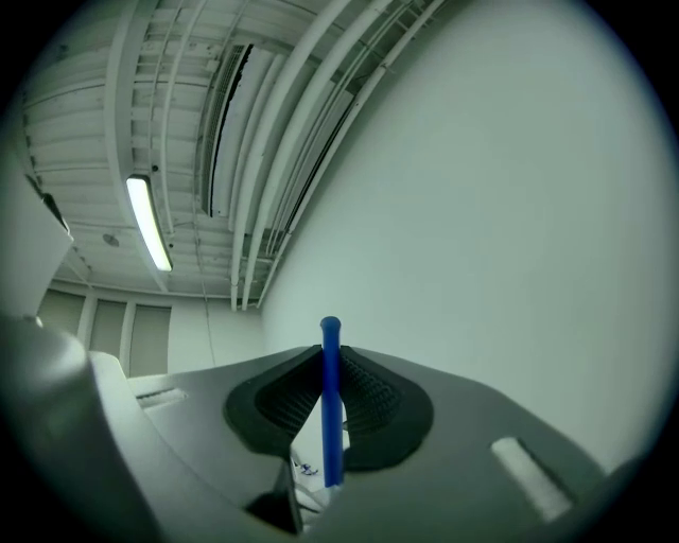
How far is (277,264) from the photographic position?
6.255ft

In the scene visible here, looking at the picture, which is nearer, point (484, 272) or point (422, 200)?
point (484, 272)

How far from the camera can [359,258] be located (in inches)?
29.48

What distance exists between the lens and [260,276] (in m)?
2.286

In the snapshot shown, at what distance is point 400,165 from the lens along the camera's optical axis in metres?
0.581

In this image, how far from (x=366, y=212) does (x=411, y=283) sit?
40.2 centimetres

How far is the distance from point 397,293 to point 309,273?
74.6 centimetres

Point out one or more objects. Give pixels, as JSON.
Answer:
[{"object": "blue grip", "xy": [329, 413]}]

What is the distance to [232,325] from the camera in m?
2.278

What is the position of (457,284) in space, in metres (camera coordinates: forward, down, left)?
(0.393, 0.048, -0.345)

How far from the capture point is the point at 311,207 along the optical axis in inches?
49.69

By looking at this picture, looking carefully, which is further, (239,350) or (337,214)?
(239,350)

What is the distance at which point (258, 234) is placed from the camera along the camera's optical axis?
1328 mm

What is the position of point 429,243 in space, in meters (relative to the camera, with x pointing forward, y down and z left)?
(0.479, -0.081, -0.301)

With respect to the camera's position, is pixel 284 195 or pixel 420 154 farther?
pixel 284 195

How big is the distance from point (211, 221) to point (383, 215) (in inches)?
68.51

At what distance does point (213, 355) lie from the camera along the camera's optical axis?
1866 millimetres

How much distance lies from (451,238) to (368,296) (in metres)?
0.393
